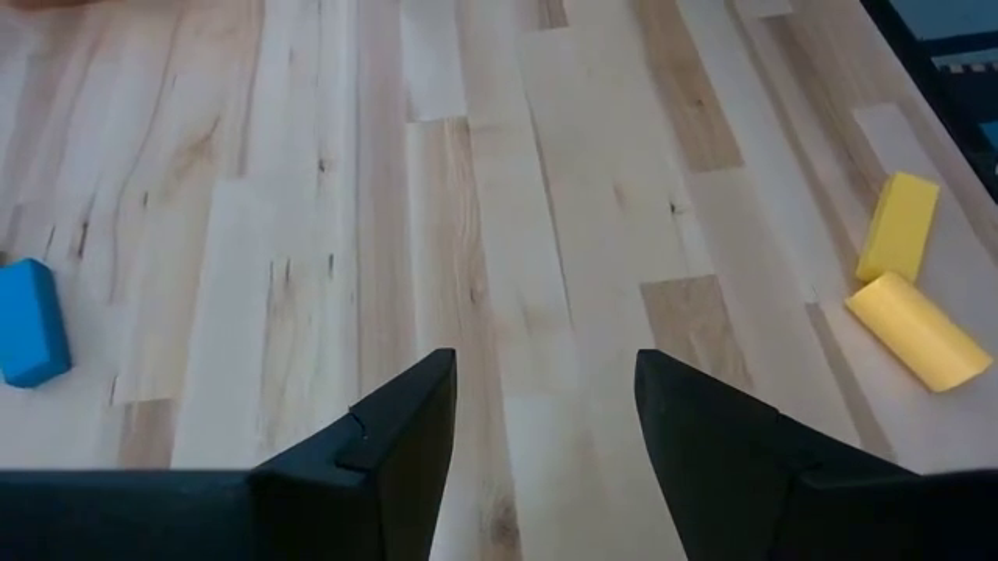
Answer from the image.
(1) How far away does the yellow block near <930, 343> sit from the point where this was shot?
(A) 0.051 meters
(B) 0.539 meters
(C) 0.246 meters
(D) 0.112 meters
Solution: C
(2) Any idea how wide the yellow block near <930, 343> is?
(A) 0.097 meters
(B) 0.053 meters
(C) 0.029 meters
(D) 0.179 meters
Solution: C
